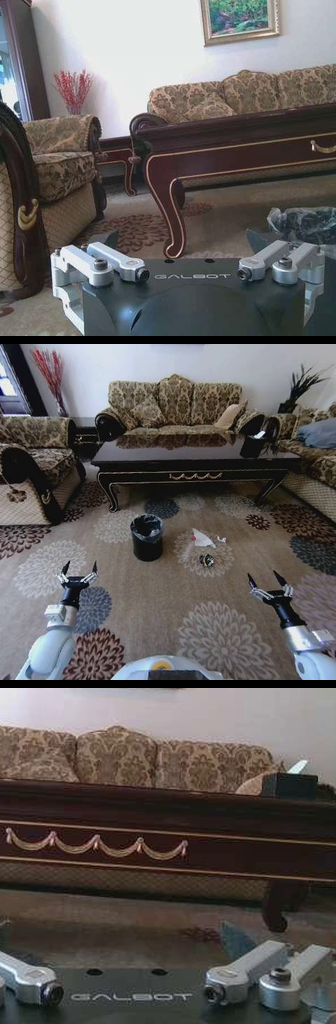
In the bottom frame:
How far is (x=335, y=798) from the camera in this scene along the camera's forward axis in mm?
2336

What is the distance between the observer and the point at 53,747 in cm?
273.9

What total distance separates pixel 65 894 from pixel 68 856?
124.4 cm

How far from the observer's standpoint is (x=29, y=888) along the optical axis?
2.26 m

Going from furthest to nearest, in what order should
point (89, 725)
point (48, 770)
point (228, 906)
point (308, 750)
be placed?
point (308, 750)
point (89, 725)
point (48, 770)
point (228, 906)

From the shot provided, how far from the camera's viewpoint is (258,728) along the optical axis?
10.625ft

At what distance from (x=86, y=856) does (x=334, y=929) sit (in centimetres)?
137.6

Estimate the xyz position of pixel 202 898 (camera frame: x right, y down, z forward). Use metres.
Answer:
(0.174, 0.222, 2.393)

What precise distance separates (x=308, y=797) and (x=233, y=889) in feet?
3.55

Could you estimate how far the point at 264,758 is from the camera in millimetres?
2949

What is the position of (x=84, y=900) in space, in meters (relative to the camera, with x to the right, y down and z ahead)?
(-0.412, 0.217, 2.163)

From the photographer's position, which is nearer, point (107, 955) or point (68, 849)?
point (68, 849)

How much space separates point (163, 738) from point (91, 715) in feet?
1.77

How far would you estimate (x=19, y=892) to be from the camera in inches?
85.98

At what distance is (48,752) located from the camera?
106.84 inches

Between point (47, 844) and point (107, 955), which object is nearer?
point (47, 844)

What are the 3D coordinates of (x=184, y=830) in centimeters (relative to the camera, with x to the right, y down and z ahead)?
(3.9, -6.5, 111.7)

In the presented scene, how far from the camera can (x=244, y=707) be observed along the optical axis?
3211mm

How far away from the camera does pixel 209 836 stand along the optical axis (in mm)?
1129

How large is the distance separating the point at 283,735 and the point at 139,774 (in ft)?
3.73

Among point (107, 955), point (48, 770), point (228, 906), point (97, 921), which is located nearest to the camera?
point (107, 955)

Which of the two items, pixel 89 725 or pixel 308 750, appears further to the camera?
pixel 308 750

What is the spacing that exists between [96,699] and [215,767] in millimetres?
986
